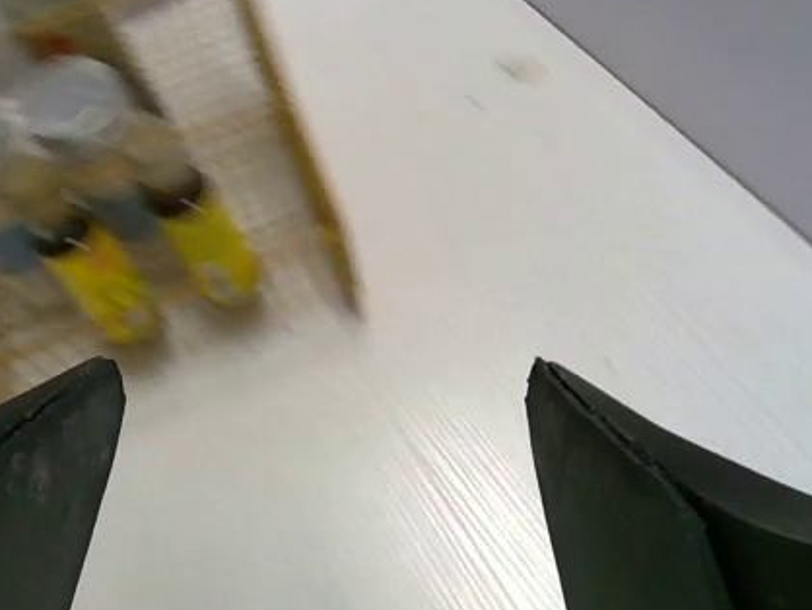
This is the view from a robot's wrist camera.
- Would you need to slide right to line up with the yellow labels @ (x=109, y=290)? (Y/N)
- N.
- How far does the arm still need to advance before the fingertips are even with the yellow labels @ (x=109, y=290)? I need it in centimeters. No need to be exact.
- Approx. 21 cm.
